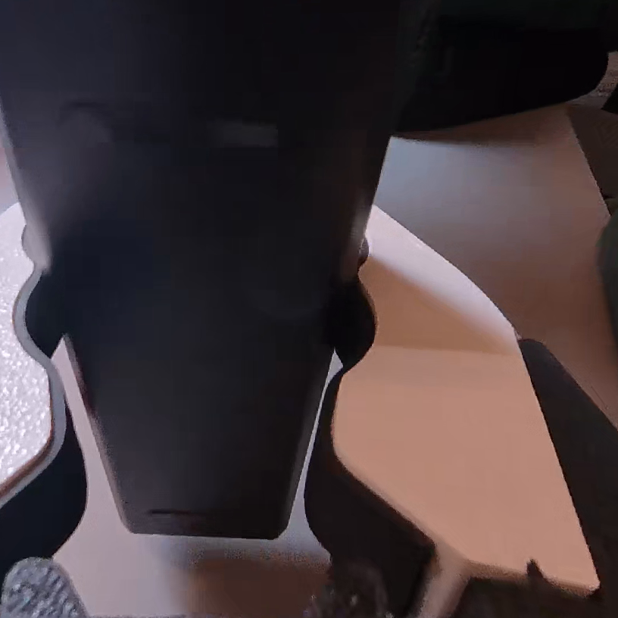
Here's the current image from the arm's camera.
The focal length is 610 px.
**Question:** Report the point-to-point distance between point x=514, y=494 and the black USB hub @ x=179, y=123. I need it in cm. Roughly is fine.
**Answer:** about 6 cm

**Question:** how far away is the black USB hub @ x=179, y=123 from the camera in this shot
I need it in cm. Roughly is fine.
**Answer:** about 7 cm

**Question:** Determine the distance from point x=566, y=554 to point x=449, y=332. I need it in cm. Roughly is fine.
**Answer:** about 3 cm

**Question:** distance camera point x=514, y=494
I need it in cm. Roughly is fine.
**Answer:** about 8 cm

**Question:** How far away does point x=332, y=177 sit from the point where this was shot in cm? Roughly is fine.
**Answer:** about 8 cm

